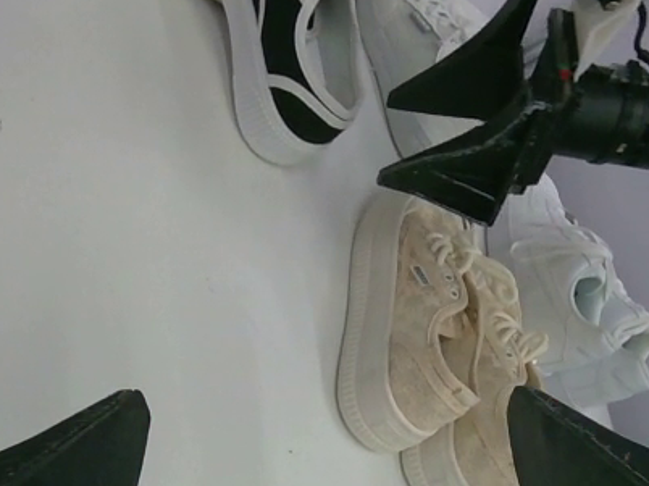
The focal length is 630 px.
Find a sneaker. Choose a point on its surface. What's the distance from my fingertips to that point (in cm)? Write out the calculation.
Where the fingertips would meet: pixel (325, 403), depth ≈ 14.9 cm
Sneaker: pixel (289, 10), depth ≈ 42.3 cm
Ahead = object depth − fingertip depth = 42.3 − 14.9 = 27.4 cm
Right of the fingertips ≈ -2.2 cm
Down from the fingertips ≈ -23.0 cm
Total distance = √(ahead² + right² + down²) = √(27.4² + (-2.2)² + (-23.0)²) = 35.8 cm
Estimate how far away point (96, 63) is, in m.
0.40
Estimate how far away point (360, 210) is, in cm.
55.3
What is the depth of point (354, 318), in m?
0.49
